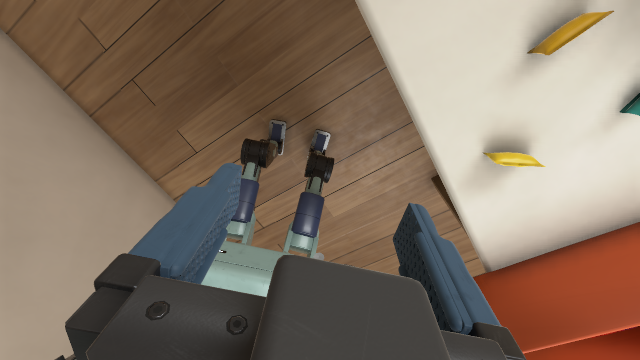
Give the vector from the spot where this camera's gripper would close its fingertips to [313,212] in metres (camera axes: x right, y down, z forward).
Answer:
(-0.019, 0.075, 0.583)

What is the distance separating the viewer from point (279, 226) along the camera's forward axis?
4.834 feet

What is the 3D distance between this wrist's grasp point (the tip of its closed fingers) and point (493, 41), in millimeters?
373

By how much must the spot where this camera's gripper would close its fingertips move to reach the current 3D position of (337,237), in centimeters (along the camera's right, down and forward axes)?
(9.5, 30.3, 133.3)

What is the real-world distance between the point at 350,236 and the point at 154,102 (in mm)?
1143

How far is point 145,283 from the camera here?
0.065m

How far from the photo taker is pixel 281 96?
1148mm

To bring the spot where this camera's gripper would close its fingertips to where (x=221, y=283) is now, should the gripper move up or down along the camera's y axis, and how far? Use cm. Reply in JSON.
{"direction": "down", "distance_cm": 17.5}

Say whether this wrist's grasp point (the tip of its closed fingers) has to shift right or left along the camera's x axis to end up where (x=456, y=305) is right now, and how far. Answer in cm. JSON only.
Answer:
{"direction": "right", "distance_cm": 4.7}

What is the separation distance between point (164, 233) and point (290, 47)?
1.107 metres

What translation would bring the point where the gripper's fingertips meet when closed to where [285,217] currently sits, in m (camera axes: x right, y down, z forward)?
(-0.185, 0.186, 1.286)

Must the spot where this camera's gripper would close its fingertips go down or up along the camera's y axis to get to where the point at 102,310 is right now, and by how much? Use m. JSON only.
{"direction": "down", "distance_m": 0.018}

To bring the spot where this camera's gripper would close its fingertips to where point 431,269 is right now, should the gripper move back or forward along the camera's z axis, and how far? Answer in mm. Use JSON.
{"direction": "back", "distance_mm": 47}

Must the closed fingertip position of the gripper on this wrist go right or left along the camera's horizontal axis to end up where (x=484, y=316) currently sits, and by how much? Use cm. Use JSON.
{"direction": "right", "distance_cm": 5.5}

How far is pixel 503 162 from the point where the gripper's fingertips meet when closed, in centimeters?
37.3

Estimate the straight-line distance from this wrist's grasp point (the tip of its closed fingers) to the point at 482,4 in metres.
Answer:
0.370

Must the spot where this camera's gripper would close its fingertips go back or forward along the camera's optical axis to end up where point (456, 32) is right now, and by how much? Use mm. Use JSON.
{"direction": "forward", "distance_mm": 206}

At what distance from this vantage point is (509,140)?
1.411 ft

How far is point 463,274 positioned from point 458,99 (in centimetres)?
36.7

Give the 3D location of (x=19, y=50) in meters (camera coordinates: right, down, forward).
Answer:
(-1.218, -0.525, 1.097)
